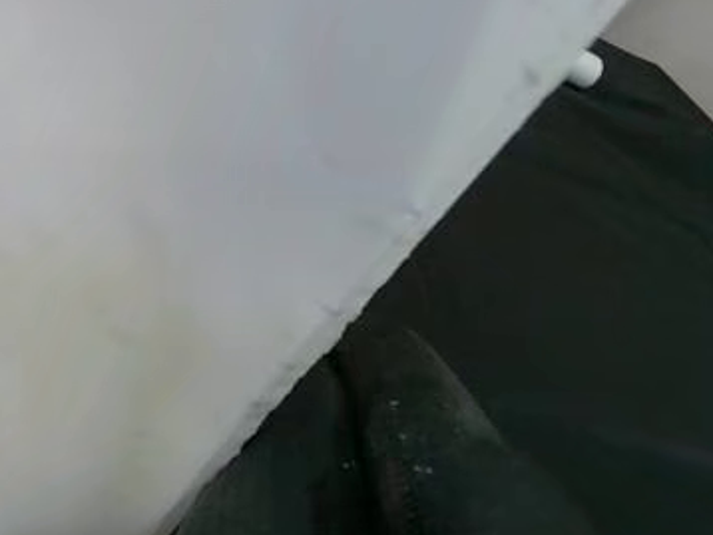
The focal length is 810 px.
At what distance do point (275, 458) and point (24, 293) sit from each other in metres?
0.02

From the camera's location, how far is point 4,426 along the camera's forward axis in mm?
67

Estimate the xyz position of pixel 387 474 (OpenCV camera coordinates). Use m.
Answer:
(0.003, 0.016, 0.065)

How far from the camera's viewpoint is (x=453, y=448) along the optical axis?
65mm

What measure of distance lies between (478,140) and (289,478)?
31 mm

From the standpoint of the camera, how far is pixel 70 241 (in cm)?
6.1

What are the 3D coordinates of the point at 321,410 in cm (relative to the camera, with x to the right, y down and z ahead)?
(-0.3, 1.2, 7.1)

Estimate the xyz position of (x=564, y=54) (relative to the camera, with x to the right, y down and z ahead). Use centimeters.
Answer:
(1.6, -1.6, 6.5)

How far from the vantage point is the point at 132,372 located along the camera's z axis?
0.214 feet

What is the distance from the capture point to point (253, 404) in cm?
6.8

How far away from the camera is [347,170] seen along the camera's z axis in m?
0.06

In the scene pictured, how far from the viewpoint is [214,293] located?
6.3 centimetres

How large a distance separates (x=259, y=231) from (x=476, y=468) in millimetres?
24

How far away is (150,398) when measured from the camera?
0.217 ft

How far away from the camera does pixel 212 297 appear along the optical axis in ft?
0.21
